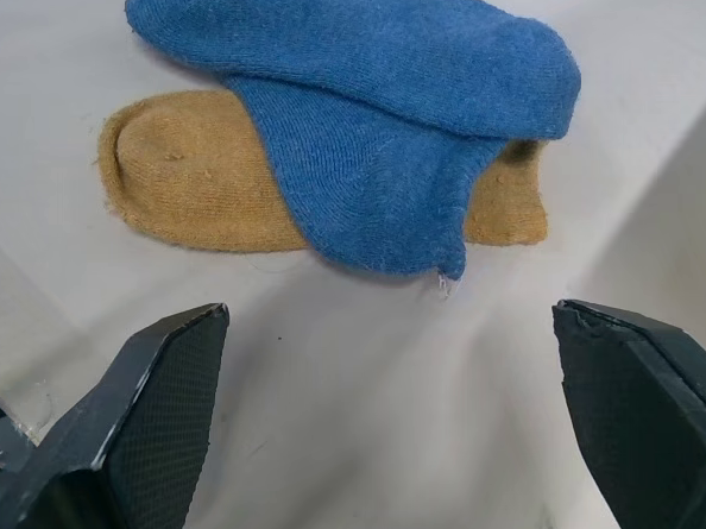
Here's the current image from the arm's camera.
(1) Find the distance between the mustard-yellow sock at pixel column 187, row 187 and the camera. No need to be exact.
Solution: 13 centimeters
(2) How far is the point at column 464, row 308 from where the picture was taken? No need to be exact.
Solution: 14 centimeters
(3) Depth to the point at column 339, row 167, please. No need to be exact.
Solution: 15 centimeters
